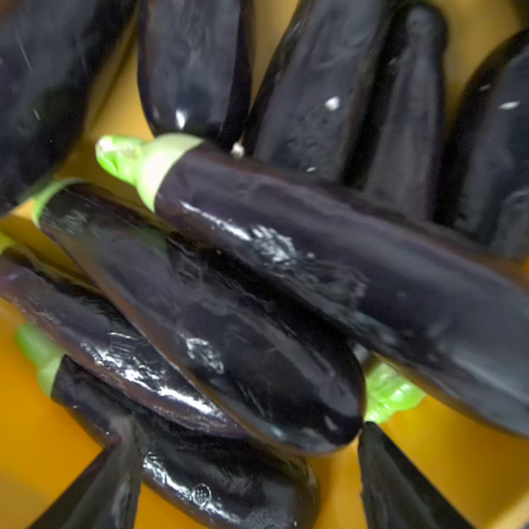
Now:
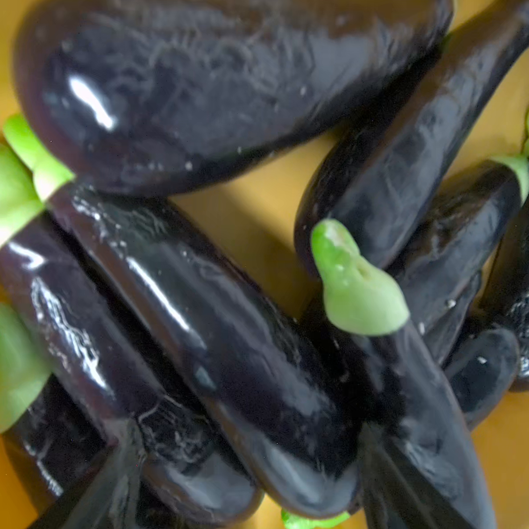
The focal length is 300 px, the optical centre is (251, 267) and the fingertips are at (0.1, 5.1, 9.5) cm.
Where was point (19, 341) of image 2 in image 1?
[38, 336]
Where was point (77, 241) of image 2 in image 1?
[28, 259]
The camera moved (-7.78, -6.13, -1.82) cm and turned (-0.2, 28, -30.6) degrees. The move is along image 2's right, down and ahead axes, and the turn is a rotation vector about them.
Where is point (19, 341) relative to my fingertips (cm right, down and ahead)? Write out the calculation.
Same point in image 1: (38, 336)
Lens distortion: small
Without the rotation = (38, 336) rotated by (0.2, -28, 30.6) degrees = (-355, 114)
Parallax in x = -355 − 19 = -374 px
Pixels from centre = -355 − 251 = -606 px
Depth = (focal length × move right − pixels from centre × move ahead) / parallax = (300 × (-7.78) − (-606) × (-1.82)) / (-374) = (-2334 − 1102.92) / (-374) = -3436.92 / (-374) = 9.2 cm
Right of the camera ≈ -7.1 cm
Down from the camera ≈ 2.1 cm
From the fingertips = (right, down, depth) − fingertips = (-7.1, 2.1, 9.2) − (0.1, 5.1, 9.5) = (-7.2, -3.0, -0.3) cm
Between the fingers? no
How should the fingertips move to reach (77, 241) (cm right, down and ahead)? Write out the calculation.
Same point in image 1: (28, 259)
Lens distortion: small
Without the rotation = (28, 259) rotated by (0.2, -28, 30.6) degrees = (-283, -10)
Parallax in x = -283 − 77 = -360 px
Pixels from centre = -283 − 251 = -534 px
Depth = (focal length × move right − pixels from centre × move ahead) / parallax = (300 × (-7.78) − (-534) × (-1.82)) / (-360) = (-2334 − 971.88) / (-360) = -3305.88 / (-360) = 9.2 cm
Right of the camera = (x − centre x) × depth / focal length = (77 − 251) × 9.2 / 300 = -5.3 cm
Down from the camera = (y − centre y) × depth / focal length = (241 − 267) × 9.2 / 300 = -0.8 cm
From the fingertips = (right, down, depth) − fingertips = (-5.3, -0.8, 9.2) − (0.1, 5.1, 9.5) = (-5.4, -5.9, -0.3) cm
Between the fingers? no
